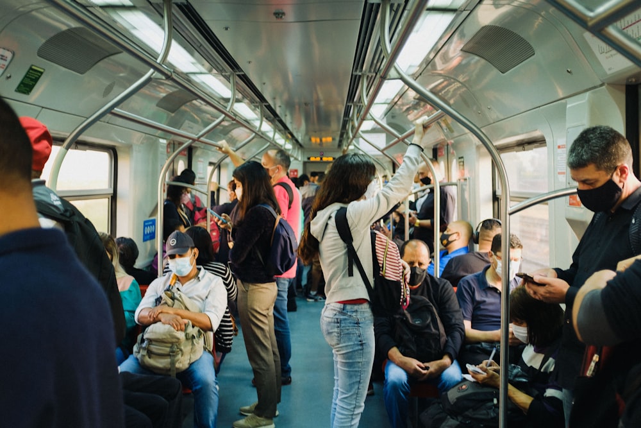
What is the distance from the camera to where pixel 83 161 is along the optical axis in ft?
16.1

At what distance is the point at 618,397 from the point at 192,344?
237cm

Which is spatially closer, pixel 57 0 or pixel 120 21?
pixel 57 0

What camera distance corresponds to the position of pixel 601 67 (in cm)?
263

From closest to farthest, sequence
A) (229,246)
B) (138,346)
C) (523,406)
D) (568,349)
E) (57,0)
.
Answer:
(57,0)
(568,349)
(523,406)
(138,346)
(229,246)

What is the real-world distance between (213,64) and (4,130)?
13.3 ft

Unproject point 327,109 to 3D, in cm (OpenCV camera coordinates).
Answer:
(12, -168, 754)

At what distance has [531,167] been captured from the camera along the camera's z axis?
4711mm

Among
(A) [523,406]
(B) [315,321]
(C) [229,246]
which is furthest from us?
(B) [315,321]

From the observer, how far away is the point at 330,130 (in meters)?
10.9

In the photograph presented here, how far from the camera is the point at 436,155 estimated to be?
8000mm

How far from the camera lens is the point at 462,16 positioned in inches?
124

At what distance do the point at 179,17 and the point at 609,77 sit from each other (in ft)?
8.88

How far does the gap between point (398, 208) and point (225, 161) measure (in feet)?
16.4

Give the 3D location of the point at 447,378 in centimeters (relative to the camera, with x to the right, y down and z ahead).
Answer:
(78, 100, 287)

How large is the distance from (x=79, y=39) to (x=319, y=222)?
95.7 inches

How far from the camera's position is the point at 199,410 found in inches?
114

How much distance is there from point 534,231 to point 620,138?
323cm

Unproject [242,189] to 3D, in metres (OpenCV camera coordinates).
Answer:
(-0.52, -0.16, 3.11)

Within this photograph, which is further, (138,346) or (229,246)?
(229,246)

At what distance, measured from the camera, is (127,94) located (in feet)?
7.23

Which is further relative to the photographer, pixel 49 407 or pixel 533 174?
pixel 533 174

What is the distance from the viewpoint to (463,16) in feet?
10.3
